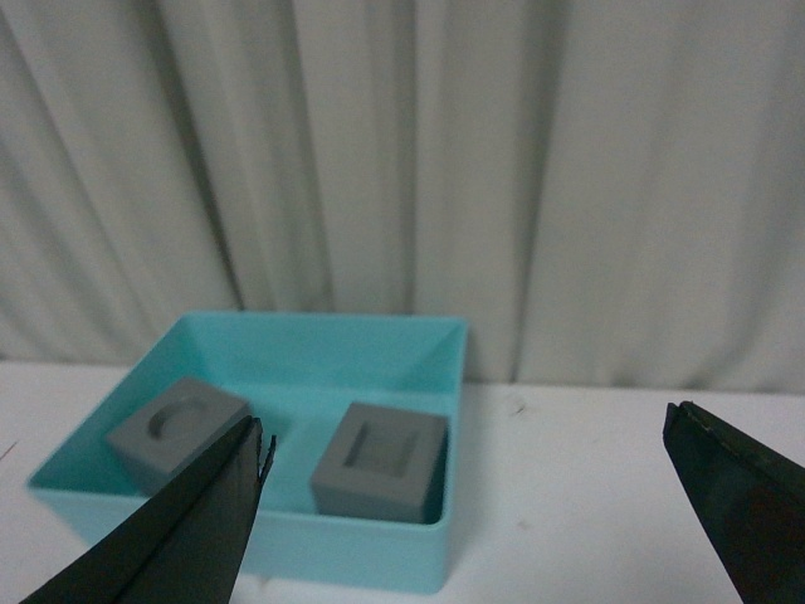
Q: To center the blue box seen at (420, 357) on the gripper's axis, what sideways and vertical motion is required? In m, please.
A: right 0.009 m and down 0.246 m
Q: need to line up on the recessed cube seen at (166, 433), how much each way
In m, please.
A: left 0.219 m and down 0.248 m
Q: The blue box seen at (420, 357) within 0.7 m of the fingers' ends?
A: yes
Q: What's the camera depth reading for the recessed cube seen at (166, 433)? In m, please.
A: 0.443 m
